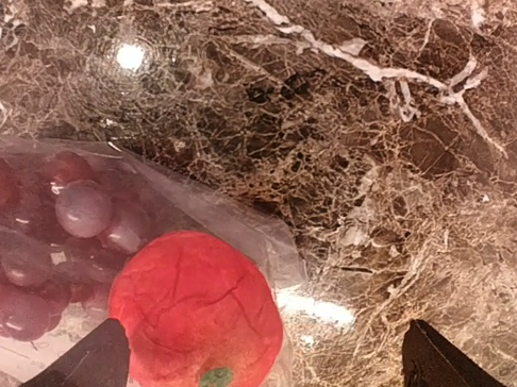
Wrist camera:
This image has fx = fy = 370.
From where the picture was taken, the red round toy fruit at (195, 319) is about 11.7 cm away.
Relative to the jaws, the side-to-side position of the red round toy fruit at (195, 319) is 2.5 cm to the left.
